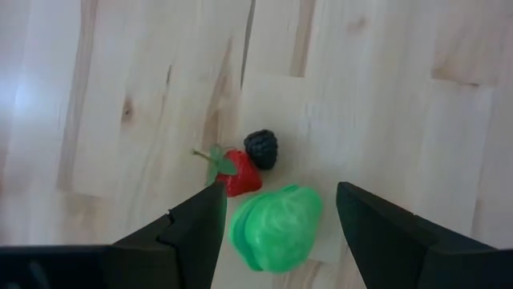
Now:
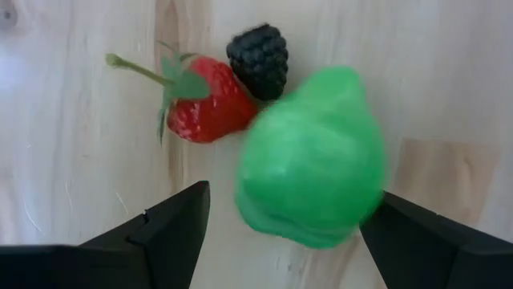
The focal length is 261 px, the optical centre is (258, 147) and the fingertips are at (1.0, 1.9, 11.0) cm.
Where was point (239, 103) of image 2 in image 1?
[251, 177]
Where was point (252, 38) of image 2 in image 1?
[257, 138]
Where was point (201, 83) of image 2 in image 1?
[233, 167]
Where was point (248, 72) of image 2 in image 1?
[254, 155]
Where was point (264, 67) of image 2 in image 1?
[263, 154]
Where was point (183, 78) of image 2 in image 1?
[223, 161]
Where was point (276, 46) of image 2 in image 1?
[270, 142]
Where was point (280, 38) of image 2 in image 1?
[273, 138]
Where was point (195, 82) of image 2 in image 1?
[229, 165]
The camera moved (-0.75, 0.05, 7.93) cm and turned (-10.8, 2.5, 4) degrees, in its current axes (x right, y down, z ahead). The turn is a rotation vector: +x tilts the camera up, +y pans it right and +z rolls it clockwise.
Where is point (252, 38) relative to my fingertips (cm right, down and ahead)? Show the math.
Match in image 1: (257, 138)
Lens distortion: small
With the camera's turn undone = (257, 138) rotated by (10.8, -2.5, -4) degrees = (243, 88)
Shift in y = 88 − 38 = 50 px
Pixels from centre = 88 − 147 = -59 px
Depth = (focal length × move down − pixels from centre × move ahead) ÷ shift = (261 × 0.05 − (-59) × 7.93) ÷ 50 = (13.05 − (-467.87)) ÷ 50 = 480.92 ÷ 50 = 9.6 cm
Right of the camera = (x − centre x) × depth ÷ focal length = (252 − 258) × 9.6 ÷ 261 = -0.2 cm
Down from the camera = (y − centre y) × depth ÷ focal length = (38 − 147) × 9.6 ÷ 261 = -4.0 cm
From the fingertips = (right, down, depth) − fingertips = (-0.2, -4.0, 9.6) − (1.0, 1.9, 11.0) = (-1.2, -5.9, -1.4) cm
Between the fingers? no
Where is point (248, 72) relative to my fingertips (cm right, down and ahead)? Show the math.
Match in image 1: (254, 155)
Lens distortion: small
With the camera's turn undone = (254, 155) rotated by (10.8, -2.5, -4) degrees = (241, 106)
Shift in y = 106 − 72 = 34 px
Pixels from centre = 106 − 147 = -41 px
Depth = (focal length × move down − pixels from centre × move ahead) ÷ shift = (261 × 0.05 − (-41) × 7.93) ÷ 34 = (13.05 − (-325.13)) ÷ 34 = 338.18 ÷ 34 = 9.9 cm
Right of the camera = (x − centre x) × depth ÷ focal length = (248 − 258) × 9.9 ÷ 261 = -0.4 cm
Down from the camera = (y − centre y) × depth ÷ focal length = (72 − 147) × 9.9 ÷ 261 = -2.8 cm
From the fingertips = (right, down, depth) − fingertips = (-0.4, -2.8, 9.9) − (1.0, 1.9, 11.0) = (-1.4, -4.7, -1.1) cm
Between the fingers? no
